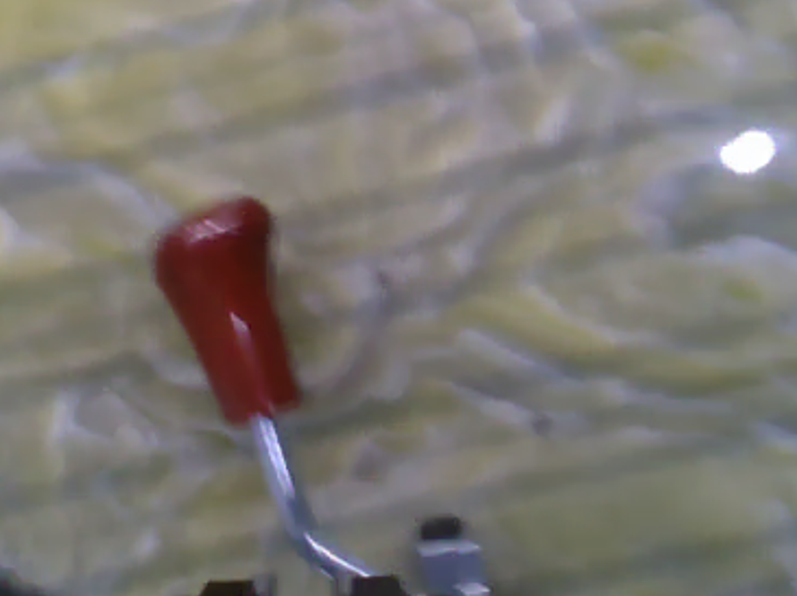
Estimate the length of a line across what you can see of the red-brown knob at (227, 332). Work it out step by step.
Physical span ≈ 7.2 cm
Edges: (207, 210), (242, 421)
Span in pixels = √((242 - 207)² + (421 - 210)²) = 214 px
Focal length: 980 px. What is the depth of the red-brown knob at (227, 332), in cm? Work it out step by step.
Depth = focal length × physical span / span in pixels = 980 × 7.2 / 214 = 33.0 cm
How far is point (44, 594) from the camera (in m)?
0.400
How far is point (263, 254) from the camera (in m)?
0.336
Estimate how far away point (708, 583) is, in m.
0.380
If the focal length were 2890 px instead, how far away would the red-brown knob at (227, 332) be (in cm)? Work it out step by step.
Depth = focal length × physical span / span in pixels = 2890 × 7.2 / 214 = 97.2 cm
